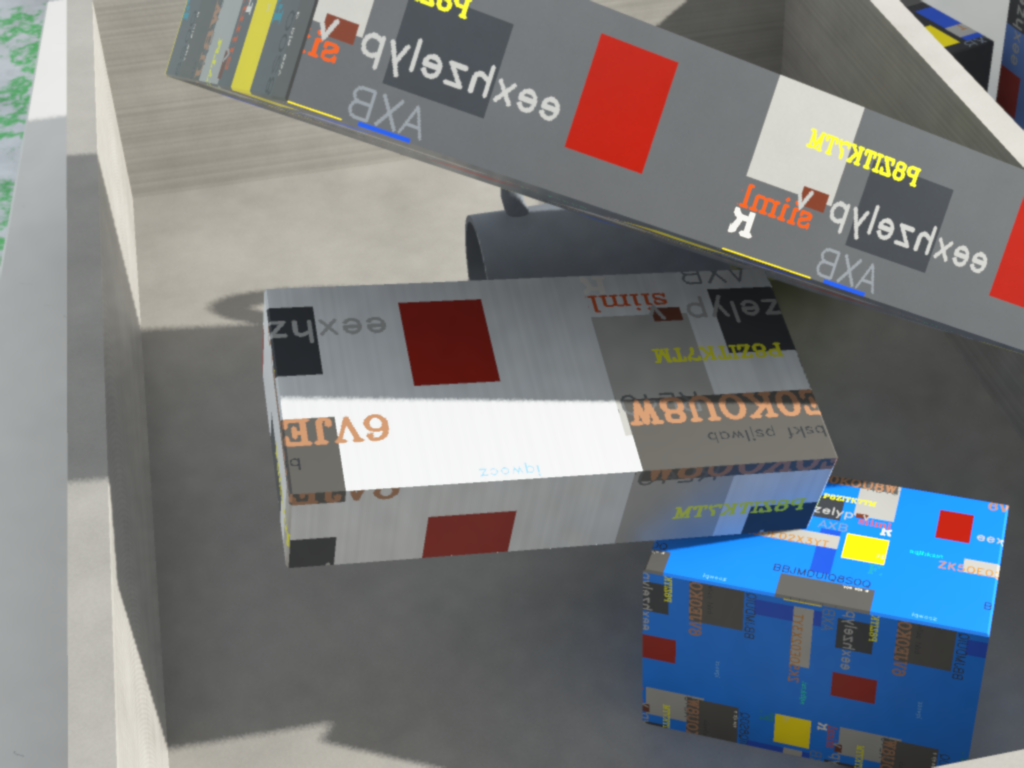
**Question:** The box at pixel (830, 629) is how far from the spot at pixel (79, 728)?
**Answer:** My estimate is 9.6 inches.

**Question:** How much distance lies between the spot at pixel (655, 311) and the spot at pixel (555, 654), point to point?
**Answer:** I'd say 5.7 inches.

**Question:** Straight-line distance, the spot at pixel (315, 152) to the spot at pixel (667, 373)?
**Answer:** Best guess: 16.8 inches.

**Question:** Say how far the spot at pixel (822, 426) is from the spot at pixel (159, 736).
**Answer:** Roughly 10.0 inches in a straight line.

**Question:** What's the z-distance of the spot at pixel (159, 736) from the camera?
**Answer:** That's 23.8 inches.

